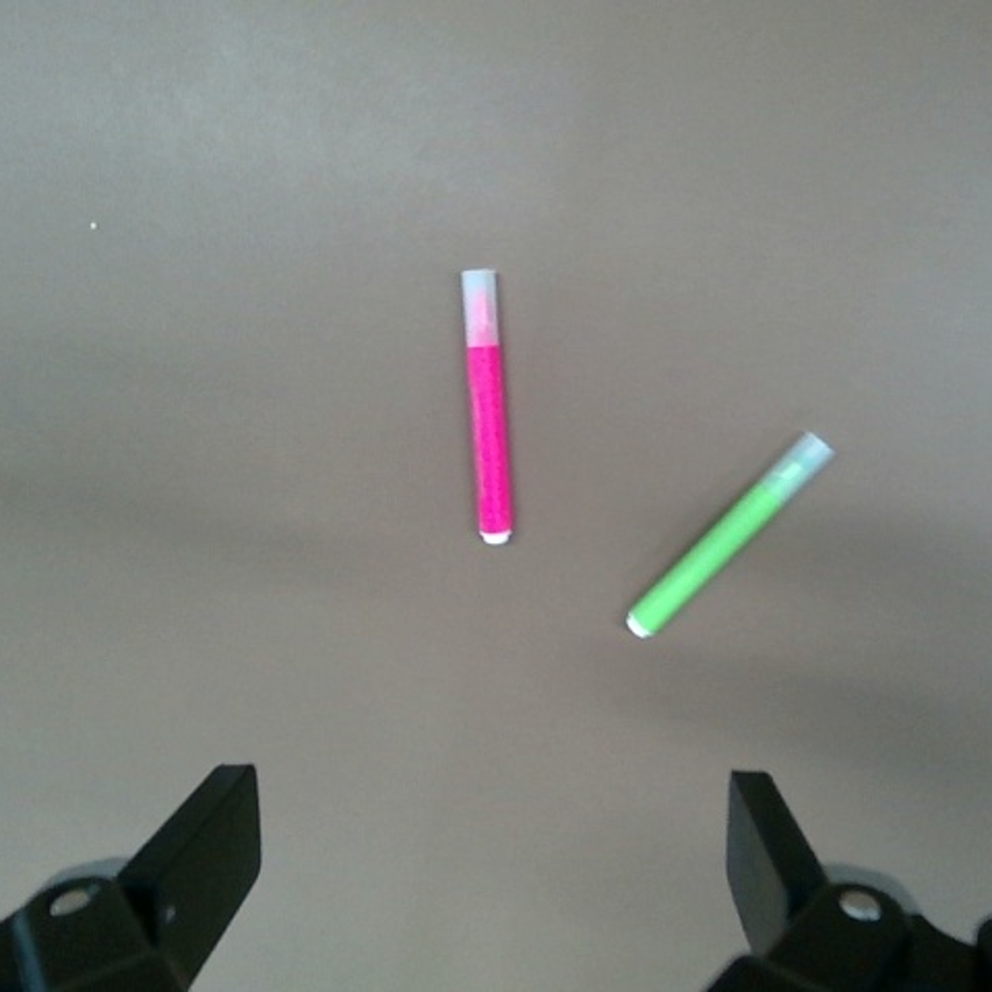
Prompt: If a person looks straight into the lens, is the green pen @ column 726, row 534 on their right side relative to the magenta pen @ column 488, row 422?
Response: No.

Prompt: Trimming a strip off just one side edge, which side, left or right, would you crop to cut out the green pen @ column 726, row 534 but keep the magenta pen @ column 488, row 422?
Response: Right.

